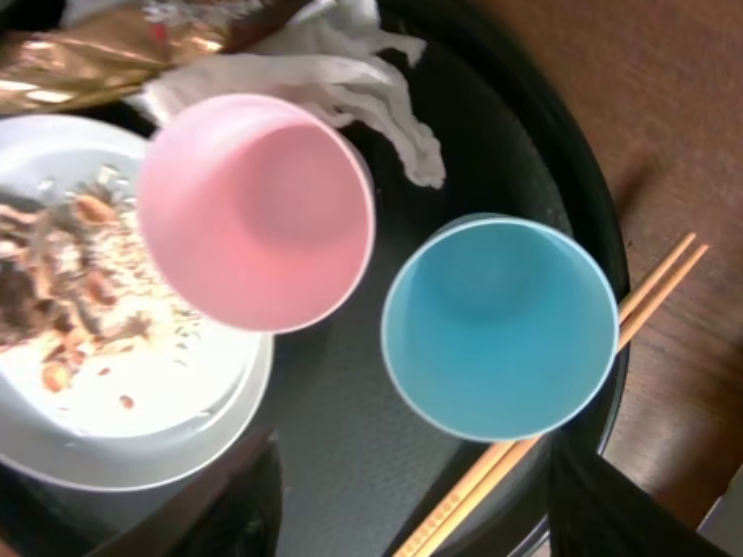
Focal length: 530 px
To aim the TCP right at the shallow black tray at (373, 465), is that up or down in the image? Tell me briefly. Should be down.
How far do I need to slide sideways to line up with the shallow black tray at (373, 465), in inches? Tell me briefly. From here, 0.8 inches left.
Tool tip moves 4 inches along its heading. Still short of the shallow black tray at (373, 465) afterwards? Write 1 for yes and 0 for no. 1
